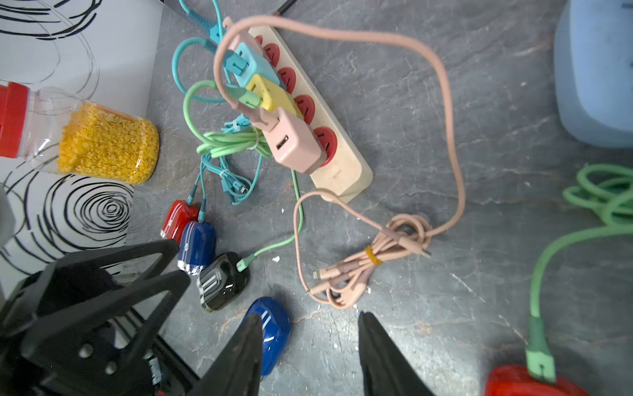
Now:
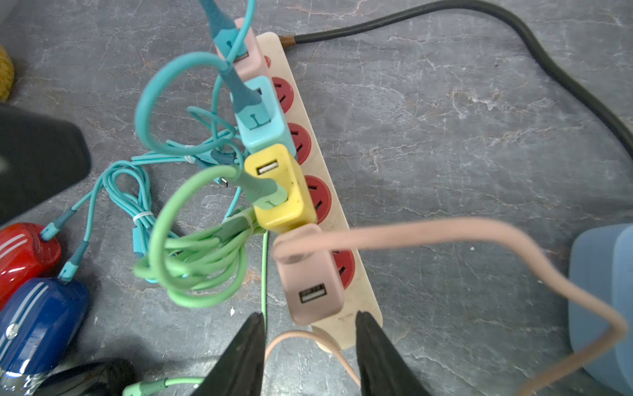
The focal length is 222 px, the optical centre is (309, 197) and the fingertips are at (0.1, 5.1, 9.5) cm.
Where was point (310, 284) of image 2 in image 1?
[281, 138]
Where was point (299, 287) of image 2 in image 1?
[275, 142]
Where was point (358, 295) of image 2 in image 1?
[342, 157]
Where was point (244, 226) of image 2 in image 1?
[251, 130]
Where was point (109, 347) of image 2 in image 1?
[228, 252]
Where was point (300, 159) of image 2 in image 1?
[289, 89]
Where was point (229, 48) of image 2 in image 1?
[219, 37]
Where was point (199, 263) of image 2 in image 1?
[220, 136]
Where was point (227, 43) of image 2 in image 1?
[216, 35]
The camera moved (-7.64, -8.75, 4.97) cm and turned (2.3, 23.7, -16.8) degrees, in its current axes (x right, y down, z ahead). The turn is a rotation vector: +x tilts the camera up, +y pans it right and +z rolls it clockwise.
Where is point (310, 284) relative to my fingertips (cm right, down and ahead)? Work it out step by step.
In image 1: (281, 138)
Lens distortion: small
Without the rotation = (281, 138) rotated by (-2.3, -23.7, 16.8) degrees = (200, 119)
Parallax in y = 119 - 284 = -165 px
Pixels from centre = 119 - 197 = -78 px
Depth = (focal length * move down - pixels from centre * move ahead) / parallax = (222 * (-8.75) - (-78) * 4.97) / (-165) = (-1942.5 - (-387.66)) / (-165) = -1554.84 / (-165) = 9.4 cm
Right of the camera: about 0.1 cm
Down from the camera: about 3.4 cm
Offset = (right, down, depth) - fingertips = (0.1, 3.4, 9.4) - (0.1, 5.1, 9.5) = (0.0, -1.7, -0.1) cm
If I closed now, would that point be between the fingertips? maybe
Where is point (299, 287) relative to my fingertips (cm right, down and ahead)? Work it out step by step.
In image 1: (275, 142)
Lens distortion: small
Without the rotation = (275, 142) rotated by (-2.3, -23.7, 16.8) degrees = (191, 121)
Parallax in y = 121 - 287 = -166 px
Pixels from centre = 121 - 197 = -76 px
Depth = (focal length * move down - pixels from centre * move ahead) / parallax = (222 * (-8.75) - (-76) * 4.97) / (-166) = (-1942.5 - (-377.72)) / (-166) = -1564.78 / (-166) = 9.4 cm
Right of the camera: about -0.4 cm
Down from the camera: about 3.6 cm
Offset = (right, down, depth) - fingertips = (-0.4, 3.6, 9.4) - (0.1, 5.1, 9.5) = (-0.5, -1.5, -0.1) cm
If I closed now, would that point be between the fingertips? maybe
